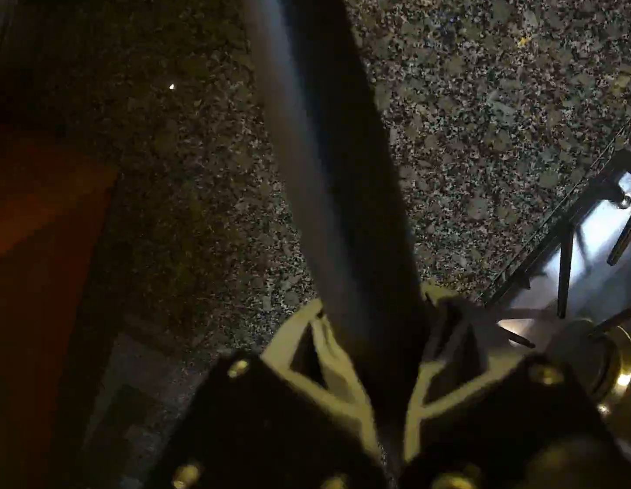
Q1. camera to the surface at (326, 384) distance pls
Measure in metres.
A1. 0.09 metres

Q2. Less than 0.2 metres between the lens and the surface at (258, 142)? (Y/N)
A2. N

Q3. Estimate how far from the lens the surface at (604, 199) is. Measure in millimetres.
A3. 348 millimetres

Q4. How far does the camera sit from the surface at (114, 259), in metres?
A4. 0.58 metres

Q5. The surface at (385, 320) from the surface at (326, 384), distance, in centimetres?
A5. 2 centimetres

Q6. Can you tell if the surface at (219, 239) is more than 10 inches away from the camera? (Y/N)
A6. Y

